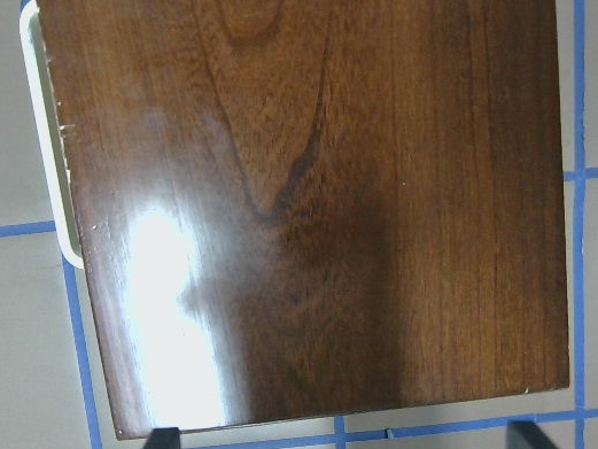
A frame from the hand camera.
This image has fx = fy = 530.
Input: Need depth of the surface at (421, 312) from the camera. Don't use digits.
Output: Two hundred ninety-two millimetres
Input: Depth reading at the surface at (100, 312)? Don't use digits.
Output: Two hundred eighty-seven millimetres
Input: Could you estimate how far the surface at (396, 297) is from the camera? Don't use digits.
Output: Two hundred ninety-one millimetres
